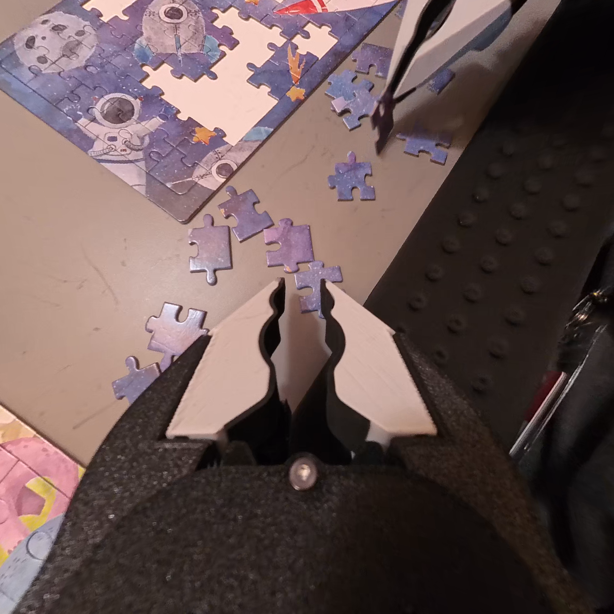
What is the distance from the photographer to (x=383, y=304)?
15.2 centimetres

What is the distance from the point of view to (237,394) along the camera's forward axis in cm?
7.2

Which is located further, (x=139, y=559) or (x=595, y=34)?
(x=595, y=34)

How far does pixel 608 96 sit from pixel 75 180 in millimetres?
376

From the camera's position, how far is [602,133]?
171 mm

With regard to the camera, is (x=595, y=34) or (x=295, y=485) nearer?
(x=295, y=485)

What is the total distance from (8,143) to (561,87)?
39.7cm

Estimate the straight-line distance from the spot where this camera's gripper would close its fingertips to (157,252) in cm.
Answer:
10.3

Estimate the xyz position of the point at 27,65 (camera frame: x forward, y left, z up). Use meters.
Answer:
(0.198, 0.215, 0.186)

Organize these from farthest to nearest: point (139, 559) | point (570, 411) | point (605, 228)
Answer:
point (605, 228)
point (570, 411)
point (139, 559)

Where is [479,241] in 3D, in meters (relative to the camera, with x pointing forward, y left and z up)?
(0.156, -0.105, 0.040)

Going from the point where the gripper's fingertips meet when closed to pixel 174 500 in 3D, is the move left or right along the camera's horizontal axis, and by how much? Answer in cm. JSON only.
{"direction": "left", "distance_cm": 2.4}

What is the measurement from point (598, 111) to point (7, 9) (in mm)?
458

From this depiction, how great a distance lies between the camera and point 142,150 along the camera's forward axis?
0.611 feet

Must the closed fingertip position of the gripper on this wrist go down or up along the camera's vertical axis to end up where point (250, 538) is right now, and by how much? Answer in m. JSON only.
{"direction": "down", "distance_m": 0.053}

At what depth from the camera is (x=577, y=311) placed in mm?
146

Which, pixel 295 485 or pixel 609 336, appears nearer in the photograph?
pixel 295 485

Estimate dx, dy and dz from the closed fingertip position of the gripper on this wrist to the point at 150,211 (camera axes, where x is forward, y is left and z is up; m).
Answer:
(0.024, 0.107, 0.051)

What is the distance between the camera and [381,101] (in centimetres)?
17.5

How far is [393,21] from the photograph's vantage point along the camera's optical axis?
0.223m

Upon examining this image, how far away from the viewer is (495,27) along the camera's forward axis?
0.140 meters

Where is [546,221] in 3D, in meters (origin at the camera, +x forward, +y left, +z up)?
(0.157, -0.146, 0.052)

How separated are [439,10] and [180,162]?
18.5cm

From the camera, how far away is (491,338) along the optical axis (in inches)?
5.50

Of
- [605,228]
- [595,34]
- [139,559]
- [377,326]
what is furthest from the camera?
[595,34]

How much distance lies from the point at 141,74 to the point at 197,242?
0.151 m

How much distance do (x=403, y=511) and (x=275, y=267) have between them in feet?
0.479
